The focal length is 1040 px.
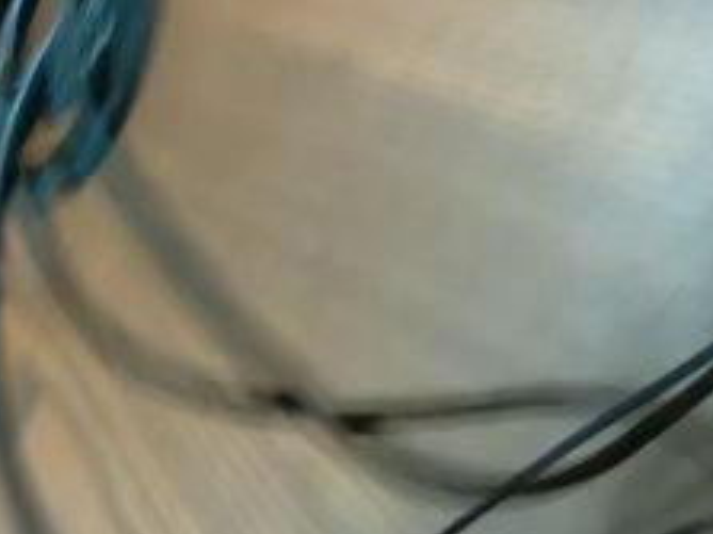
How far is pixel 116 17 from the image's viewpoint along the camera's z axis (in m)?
0.151

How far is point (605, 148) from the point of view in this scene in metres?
0.337

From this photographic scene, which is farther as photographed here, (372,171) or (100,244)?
(100,244)

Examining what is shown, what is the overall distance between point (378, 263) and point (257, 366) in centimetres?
7.8

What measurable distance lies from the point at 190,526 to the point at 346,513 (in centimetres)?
10.0

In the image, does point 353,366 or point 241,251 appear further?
point 241,251

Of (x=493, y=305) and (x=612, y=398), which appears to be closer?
(x=612, y=398)

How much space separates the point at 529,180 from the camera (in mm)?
358

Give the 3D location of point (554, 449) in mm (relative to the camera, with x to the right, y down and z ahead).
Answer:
(60, 56, 315)

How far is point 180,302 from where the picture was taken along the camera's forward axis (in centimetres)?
50.3

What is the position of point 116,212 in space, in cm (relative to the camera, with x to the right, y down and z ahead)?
(-13.6, -3.0, 58.6)

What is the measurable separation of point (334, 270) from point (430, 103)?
75mm

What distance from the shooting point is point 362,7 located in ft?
1.517

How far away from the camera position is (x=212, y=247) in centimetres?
49.7

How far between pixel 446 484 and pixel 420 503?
1.3 cm

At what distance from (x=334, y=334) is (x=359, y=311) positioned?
16 mm

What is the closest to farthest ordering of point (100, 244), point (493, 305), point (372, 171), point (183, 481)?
point (493, 305) → point (372, 171) → point (183, 481) → point (100, 244)

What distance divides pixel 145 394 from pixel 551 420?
0.246 metres

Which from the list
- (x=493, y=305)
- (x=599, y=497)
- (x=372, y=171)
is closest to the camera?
(x=599, y=497)

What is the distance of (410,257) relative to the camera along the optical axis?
1.282 feet

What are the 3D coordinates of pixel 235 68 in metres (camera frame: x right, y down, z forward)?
(-0.062, -0.100, 0.533)

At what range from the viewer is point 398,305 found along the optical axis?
0.387 m

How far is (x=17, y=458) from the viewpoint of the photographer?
589mm
